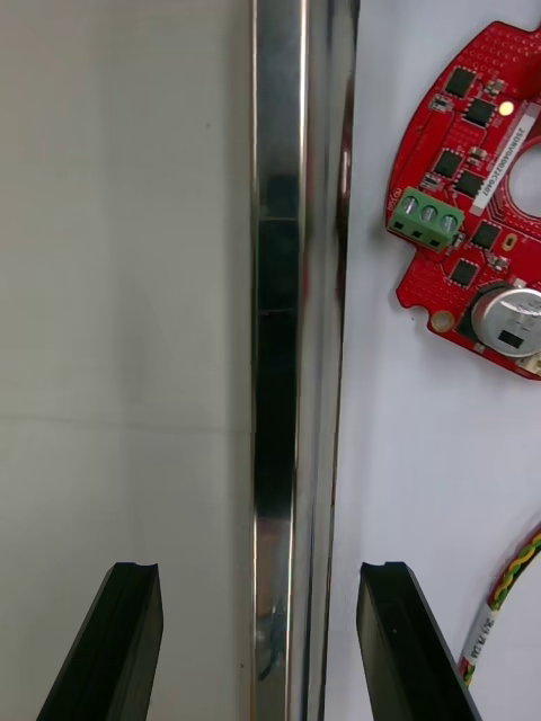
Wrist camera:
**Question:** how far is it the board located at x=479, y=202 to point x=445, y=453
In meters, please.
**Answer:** 0.072 m.

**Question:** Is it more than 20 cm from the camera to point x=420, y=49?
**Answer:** No.

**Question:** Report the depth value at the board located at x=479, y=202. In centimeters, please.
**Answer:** 11.2 cm.

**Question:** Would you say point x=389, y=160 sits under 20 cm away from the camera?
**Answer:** Yes.

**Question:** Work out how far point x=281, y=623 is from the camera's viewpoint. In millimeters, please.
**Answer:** 121 mm.

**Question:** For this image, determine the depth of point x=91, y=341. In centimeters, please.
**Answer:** 13.8 cm.

